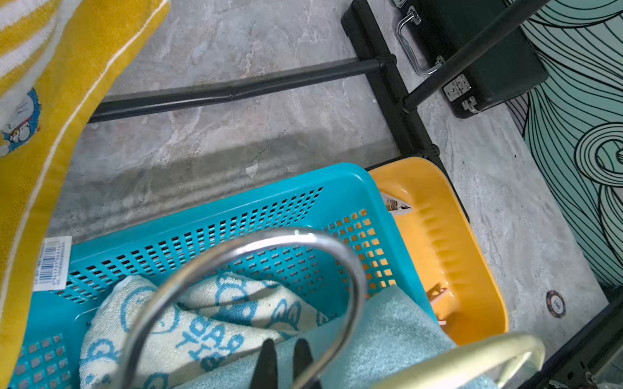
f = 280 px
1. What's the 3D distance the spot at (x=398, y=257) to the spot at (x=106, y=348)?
~27.5 cm
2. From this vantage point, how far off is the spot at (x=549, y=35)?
~58.1 cm
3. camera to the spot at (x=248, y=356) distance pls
~24.3 cm
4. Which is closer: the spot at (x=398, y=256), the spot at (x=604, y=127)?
the spot at (x=398, y=256)
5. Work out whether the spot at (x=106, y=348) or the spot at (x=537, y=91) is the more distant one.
the spot at (x=537, y=91)
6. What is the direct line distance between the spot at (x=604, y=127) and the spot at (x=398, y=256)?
~54.8 cm
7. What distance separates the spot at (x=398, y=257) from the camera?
~28.7 cm
